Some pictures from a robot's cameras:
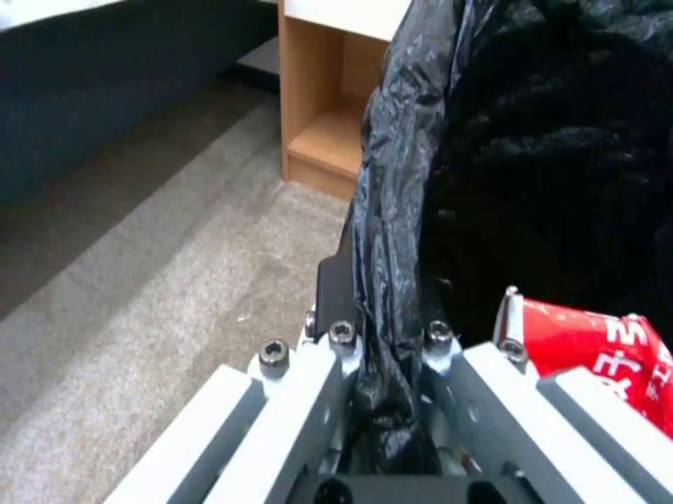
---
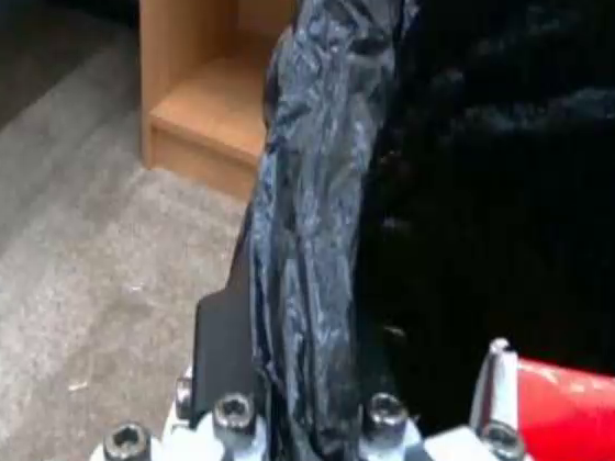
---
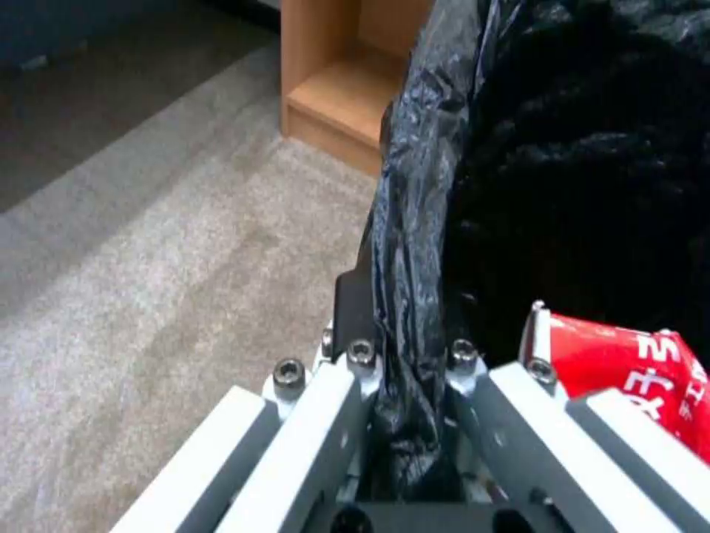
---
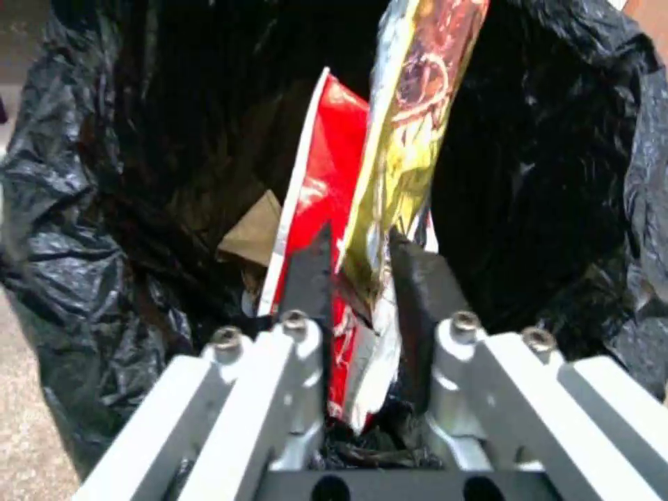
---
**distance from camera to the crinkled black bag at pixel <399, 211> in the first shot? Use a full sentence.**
From the lens, the crinkled black bag at pixel <399, 211> in the first shot is about 96 mm away.

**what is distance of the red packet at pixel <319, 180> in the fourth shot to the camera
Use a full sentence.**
The range from the camera to the red packet at pixel <319, 180> in the fourth shot is 192 mm.

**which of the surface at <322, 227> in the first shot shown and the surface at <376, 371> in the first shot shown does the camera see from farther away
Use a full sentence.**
Seen from the camera, of the surface at <322, 227> in the first shot shown and the surface at <376, 371> in the first shot shown the further one is the surface at <322, 227> in the first shot shown.

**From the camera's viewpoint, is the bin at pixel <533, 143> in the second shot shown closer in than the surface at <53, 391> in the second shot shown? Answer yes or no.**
yes

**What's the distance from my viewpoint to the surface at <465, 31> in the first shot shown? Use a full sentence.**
The camera sees the surface at <465, 31> in the first shot shown at a depth of 116 mm.

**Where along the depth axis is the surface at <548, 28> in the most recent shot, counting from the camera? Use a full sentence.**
The depth of the surface at <548, 28> in the most recent shot is 211 mm.

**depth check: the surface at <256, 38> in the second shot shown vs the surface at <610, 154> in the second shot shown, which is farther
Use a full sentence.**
Looking at the surface at <256, 38> in the second shot shown and the surface at <610, 154> in the second shot shown, the one further back is the surface at <256, 38> in the second shot shown.

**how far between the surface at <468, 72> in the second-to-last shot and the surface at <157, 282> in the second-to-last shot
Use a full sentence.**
The distance from the surface at <468, 72> in the second-to-last shot to the surface at <157, 282> in the second-to-last shot is 488 mm.

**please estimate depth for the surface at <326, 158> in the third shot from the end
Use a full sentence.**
The surface at <326, 158> in the third shot from the end has a depth from the camera of 102 mm.

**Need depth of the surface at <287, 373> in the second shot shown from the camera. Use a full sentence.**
From where the picture was taken, the surface at <287, 373> in the second shot shown is about 92 mm away.

